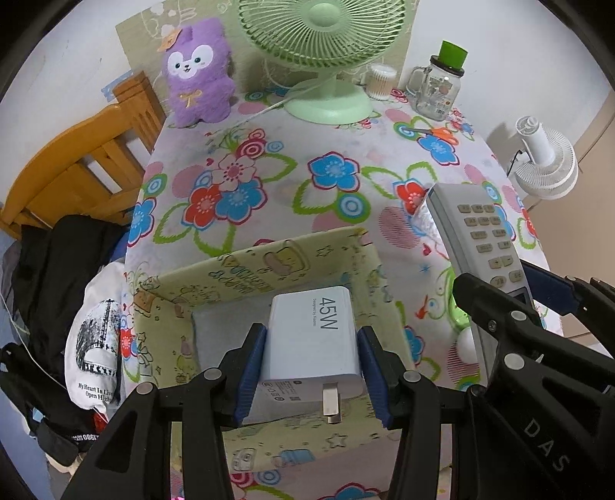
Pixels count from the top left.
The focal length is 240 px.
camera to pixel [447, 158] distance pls 34.0 centimeters.
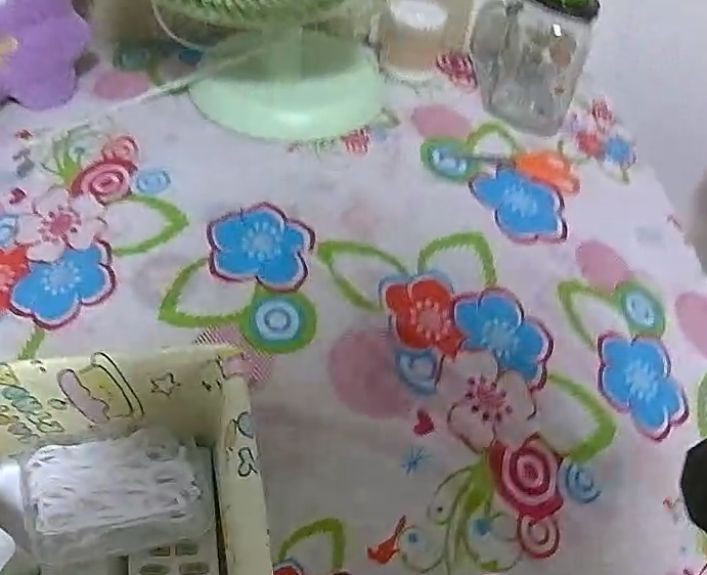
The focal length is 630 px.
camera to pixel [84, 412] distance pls 26.9 centimeters.
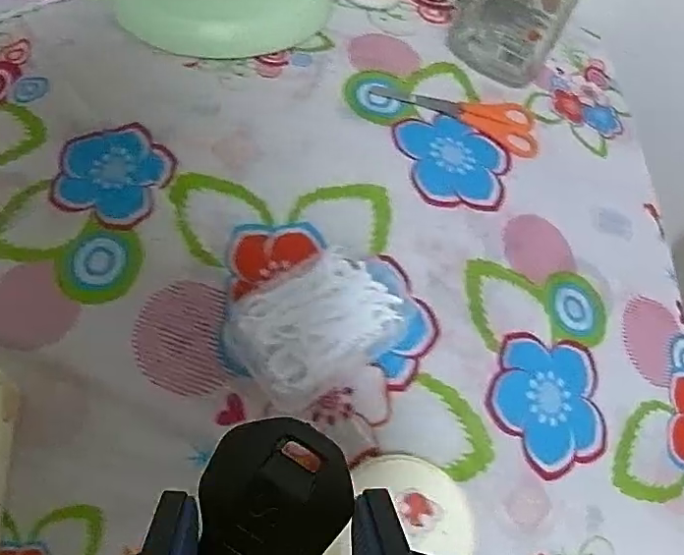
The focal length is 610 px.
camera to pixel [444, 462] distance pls 29.5 centimeters.
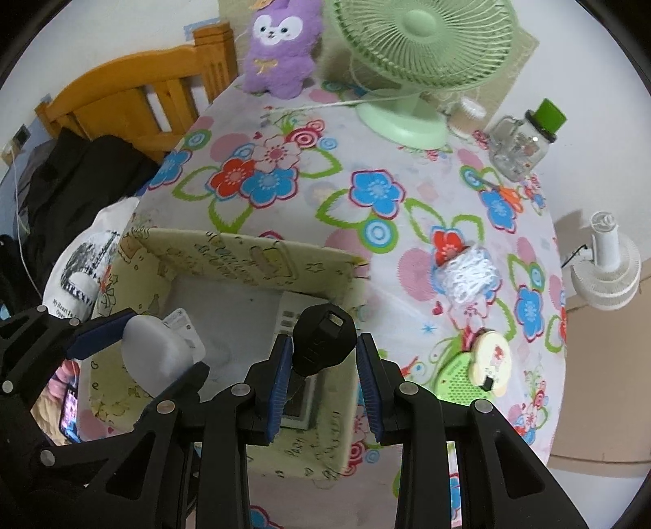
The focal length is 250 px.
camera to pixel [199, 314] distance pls 23.1 centimeters.
